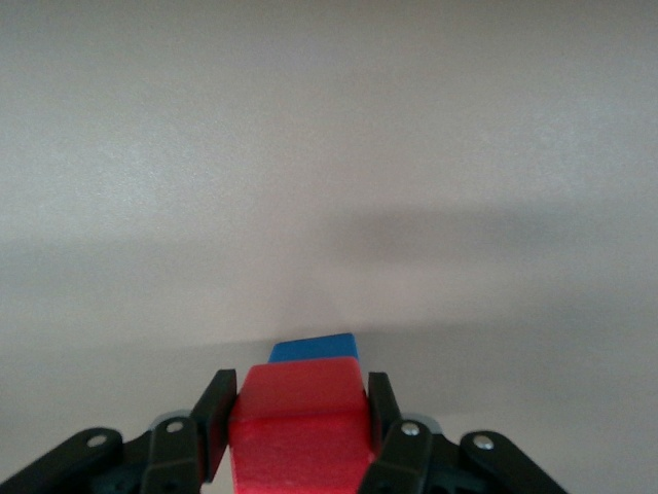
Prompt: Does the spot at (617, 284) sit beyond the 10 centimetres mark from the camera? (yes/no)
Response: yes

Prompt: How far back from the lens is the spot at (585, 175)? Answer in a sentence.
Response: It's roughly 22.6 centimetres from the lens.

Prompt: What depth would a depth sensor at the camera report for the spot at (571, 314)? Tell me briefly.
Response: 23.7 centimetres from the camera.

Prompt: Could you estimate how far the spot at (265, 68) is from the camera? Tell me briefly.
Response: Roughly 21.9 centimetres.

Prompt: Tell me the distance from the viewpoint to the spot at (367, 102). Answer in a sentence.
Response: The camera is 22.1 centimetres from the spot at (367, 102).

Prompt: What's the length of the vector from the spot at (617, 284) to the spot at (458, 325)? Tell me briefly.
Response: Estimated: 9.8 centimetres.

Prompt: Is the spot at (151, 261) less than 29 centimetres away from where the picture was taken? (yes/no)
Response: yes

